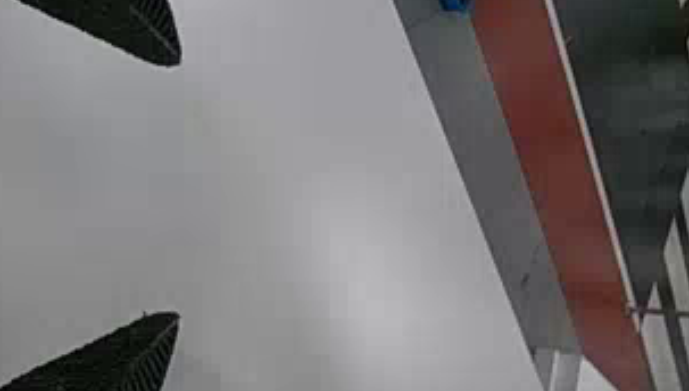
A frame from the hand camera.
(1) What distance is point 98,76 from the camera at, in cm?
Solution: 25.5cm
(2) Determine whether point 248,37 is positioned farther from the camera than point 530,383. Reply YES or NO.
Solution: NO
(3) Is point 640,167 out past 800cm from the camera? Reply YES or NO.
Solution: NO
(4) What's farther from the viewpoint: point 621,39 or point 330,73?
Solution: Point 621,39
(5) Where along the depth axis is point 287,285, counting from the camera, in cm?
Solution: 32.6cm
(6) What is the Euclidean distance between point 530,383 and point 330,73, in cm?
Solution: 41.4cm
